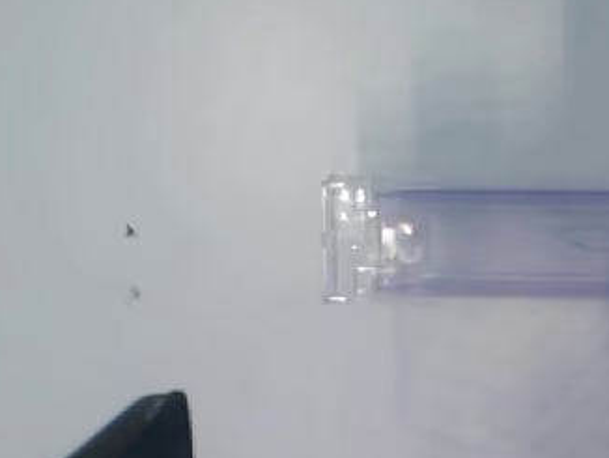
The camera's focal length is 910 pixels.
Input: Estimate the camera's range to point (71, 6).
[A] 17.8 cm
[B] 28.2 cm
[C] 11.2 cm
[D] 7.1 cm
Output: [B]
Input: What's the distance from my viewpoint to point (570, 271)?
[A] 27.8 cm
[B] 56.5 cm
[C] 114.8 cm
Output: [A]
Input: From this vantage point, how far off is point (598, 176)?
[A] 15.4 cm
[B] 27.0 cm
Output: [B]
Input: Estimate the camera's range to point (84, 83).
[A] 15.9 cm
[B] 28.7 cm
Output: [B]
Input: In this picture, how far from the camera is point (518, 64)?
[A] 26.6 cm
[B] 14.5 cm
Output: [A]
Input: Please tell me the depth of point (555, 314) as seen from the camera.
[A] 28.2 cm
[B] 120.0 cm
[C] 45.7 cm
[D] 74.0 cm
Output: [A]
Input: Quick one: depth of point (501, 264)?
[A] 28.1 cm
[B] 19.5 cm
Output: [A]
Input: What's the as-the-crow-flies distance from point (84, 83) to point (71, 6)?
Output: 2.3 cm
